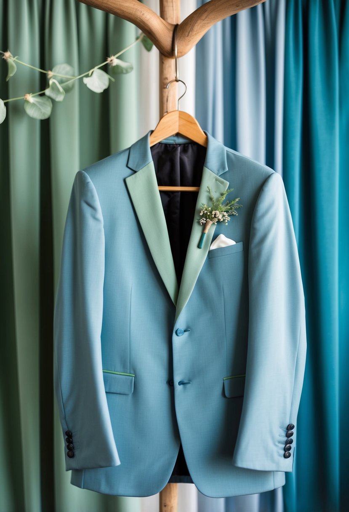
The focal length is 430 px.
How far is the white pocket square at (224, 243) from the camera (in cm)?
130.9
